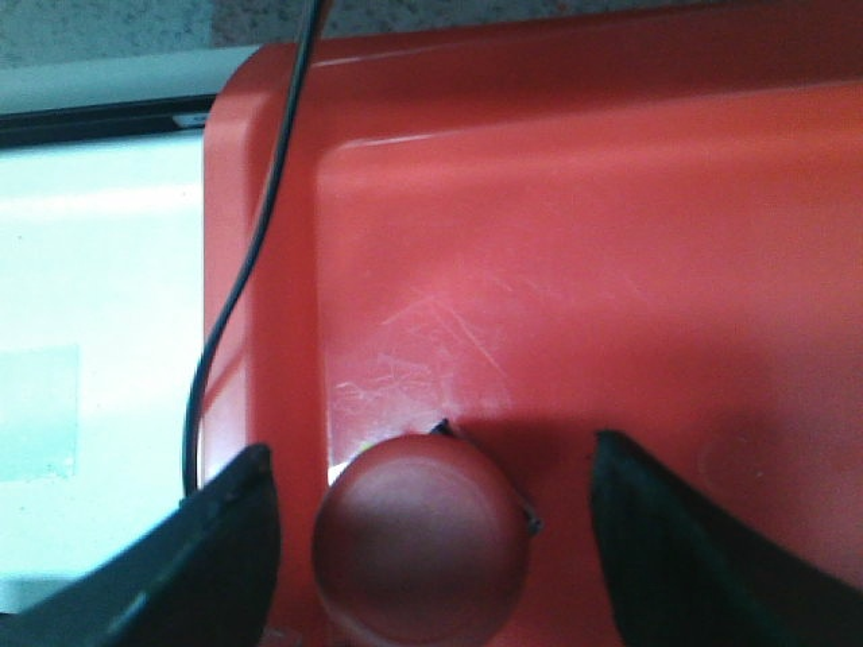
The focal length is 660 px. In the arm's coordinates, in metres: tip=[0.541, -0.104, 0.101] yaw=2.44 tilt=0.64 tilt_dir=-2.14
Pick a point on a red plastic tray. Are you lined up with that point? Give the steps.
Red plastic tray: at (558, 229)
Going straight down, the gripper lands at: (444, 490)
Gap right in the image ≈ 0.030 m
Gap up in the image ≈ 0.075 m
Image right, in the arm's axes = (cos(yaw), sin(yaw)) = (cos(2.44), sin(2.44)) = (-0.764, 0.645)
Image up, in the arm's axes = (-sin(yaw), cos(yaw)) = (-0.645, -0.764)
Move = gap right × image right + gap up × image up = 0.030 × (-0.764, 0.645) + 0.075 × (-0.645, -0.764) = (-0.071, -0.038) m
Goal = tip + move = (0.541, -0.104) + (-0.071, -0.038) = (0.470, -0.142) m
Length of the move = √((-0.071)² + (-0.038)²) = 0.081 m
Lined up (within 0.02 m)? 0.081 ≥ 0.02, so no
